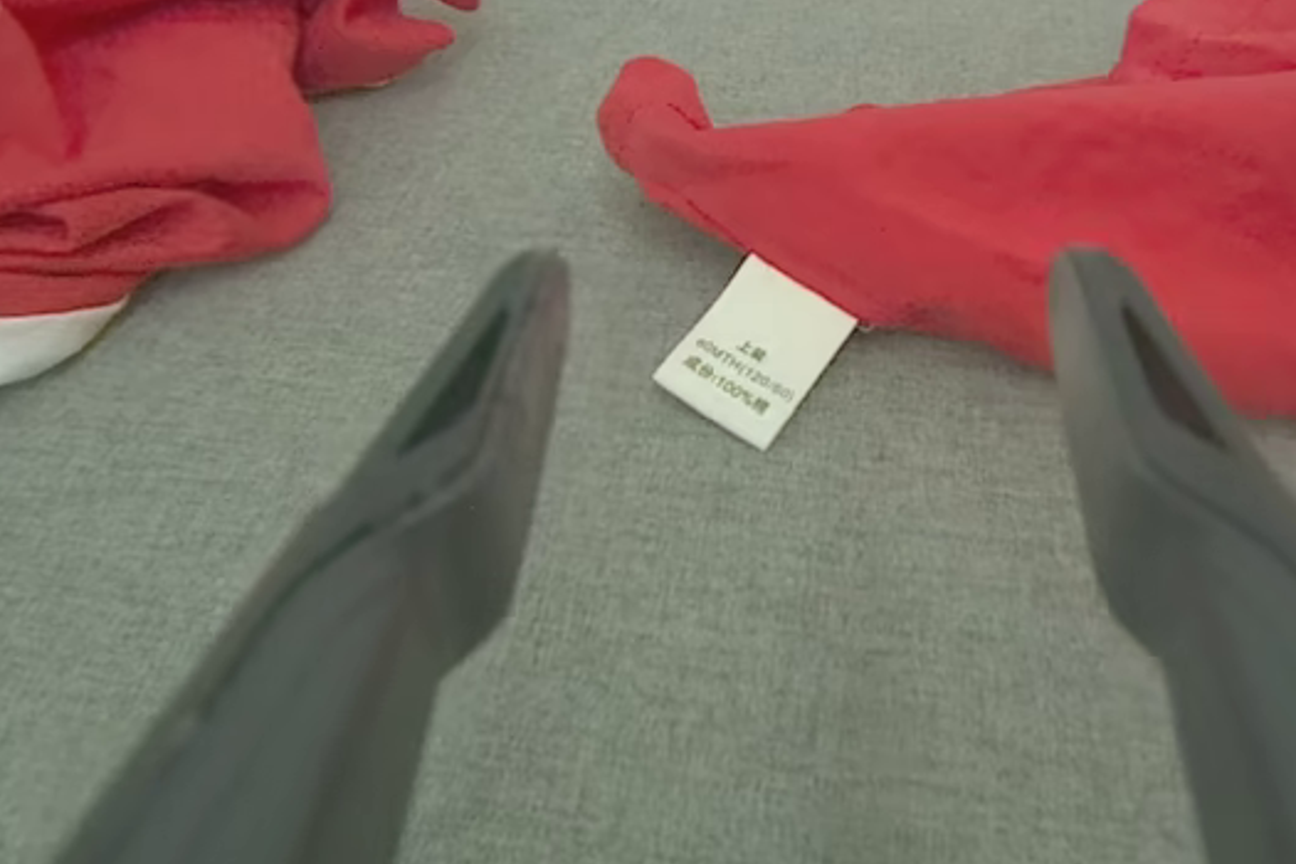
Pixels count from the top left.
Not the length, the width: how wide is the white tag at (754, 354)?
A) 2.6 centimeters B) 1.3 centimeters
A) 2.6 centimeters
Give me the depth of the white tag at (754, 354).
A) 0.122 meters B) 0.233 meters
B) 0.233 meters
